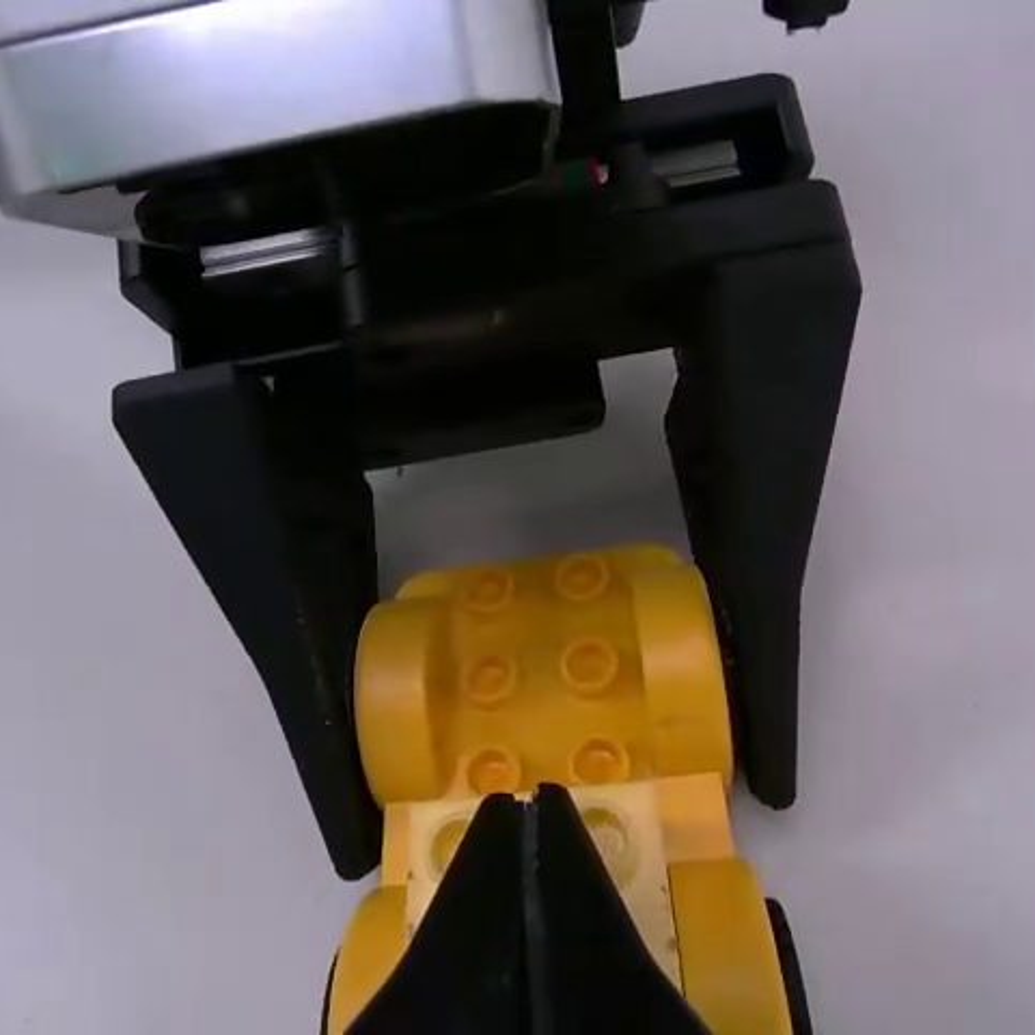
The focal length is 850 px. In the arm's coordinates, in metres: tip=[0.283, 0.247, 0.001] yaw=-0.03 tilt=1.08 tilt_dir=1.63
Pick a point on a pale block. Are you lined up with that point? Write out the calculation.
Pale block: pixel (637, 831)
Where the gripper would land if it went straight down: (572, 912)
Error right in the image ~ 0.012 m
Error up in the image ~ 0.003 m
Image right, in the arm's axes = (cos(yaw), sin(yaw)) = (cos(-0.03), sin(-0.03)) = (1.000, -0.030)
Image up, in the arm's axes = (-sin(yaw), cos(yaw)) = (0.030, 1.000)
Move = error right * image right + error up * image up = 0.012 * (1.000, -0.030) + 0.003 * (0.030, 1.000) = (0.012, 0.003) m
New position = tip + move = (0.283, 0.247) + (0.012, 0.003) = (0.295, 0.250) m
Length of the move = sqrt(0.012**2 + 0.003**2) = 0.012 m
Lined up (within 0.02 m)? 0.012 < 0.02, so yes
